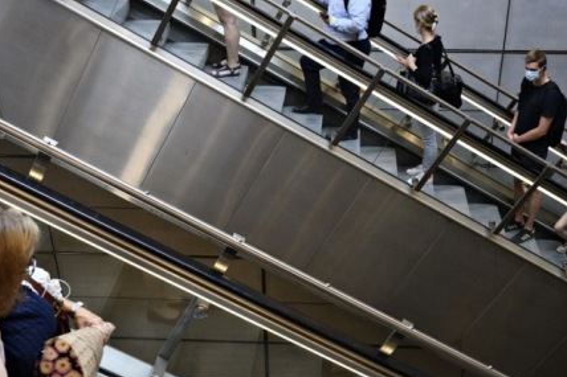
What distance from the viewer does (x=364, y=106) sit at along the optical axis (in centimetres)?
563

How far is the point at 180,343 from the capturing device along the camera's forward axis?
3.27 meters

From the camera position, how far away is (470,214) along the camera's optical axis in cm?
590

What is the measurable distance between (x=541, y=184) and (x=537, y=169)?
0.36 feet

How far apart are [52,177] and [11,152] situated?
195cm

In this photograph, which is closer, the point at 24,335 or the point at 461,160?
the point at 24,335

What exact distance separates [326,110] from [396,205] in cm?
86

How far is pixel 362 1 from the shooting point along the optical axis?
237 inches

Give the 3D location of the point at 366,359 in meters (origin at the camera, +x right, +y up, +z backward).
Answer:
(0.33, -0.69, -3.18)

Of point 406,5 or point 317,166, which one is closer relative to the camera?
point 317,166

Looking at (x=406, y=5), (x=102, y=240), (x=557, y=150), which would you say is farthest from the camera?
(x=406, y=5)

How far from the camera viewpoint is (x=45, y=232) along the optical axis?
119 inches

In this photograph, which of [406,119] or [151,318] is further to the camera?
[406,119]

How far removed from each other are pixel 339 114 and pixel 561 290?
7.07 ft

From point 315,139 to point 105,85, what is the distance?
1.51m

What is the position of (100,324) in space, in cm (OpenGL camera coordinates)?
(-53, -39, -230)

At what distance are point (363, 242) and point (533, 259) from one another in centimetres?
129

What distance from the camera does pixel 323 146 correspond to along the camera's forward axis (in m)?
5.66

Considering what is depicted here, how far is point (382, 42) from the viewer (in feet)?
24.8

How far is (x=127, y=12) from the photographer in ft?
19.6

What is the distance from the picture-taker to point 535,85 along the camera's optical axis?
6.14 m

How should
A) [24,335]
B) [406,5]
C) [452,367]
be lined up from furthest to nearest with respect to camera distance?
[406,5] > [452,367] > [24,335]

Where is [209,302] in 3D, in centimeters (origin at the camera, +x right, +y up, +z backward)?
(-29, -44, -311)
